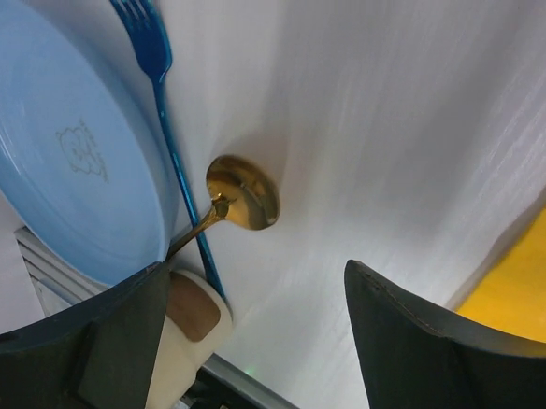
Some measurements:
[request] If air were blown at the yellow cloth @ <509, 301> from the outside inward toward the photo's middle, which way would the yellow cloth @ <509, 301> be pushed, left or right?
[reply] left
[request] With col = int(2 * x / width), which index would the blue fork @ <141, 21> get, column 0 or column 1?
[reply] column 0
